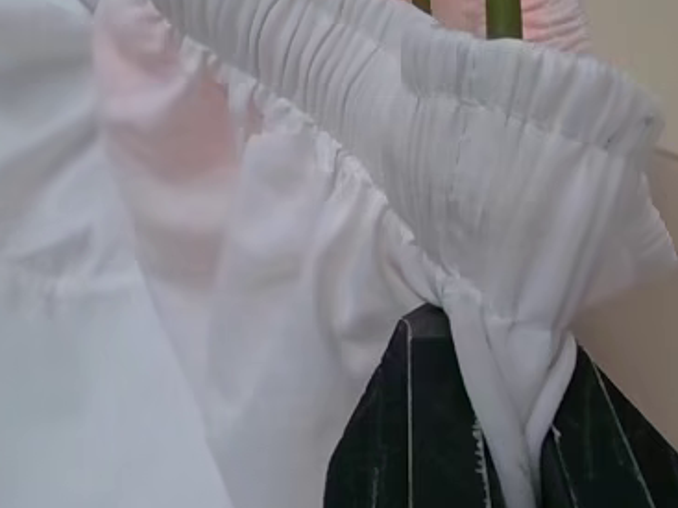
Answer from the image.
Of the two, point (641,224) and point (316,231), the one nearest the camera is point (641,224).
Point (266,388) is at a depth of 4.6 inches.
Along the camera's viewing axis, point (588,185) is 2.6 inches out.
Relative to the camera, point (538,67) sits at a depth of 2.5 inches.
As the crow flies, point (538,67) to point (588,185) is 0.5 inches.
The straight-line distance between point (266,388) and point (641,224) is 2.7 inches.
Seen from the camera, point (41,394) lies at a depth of 8.9 inches.
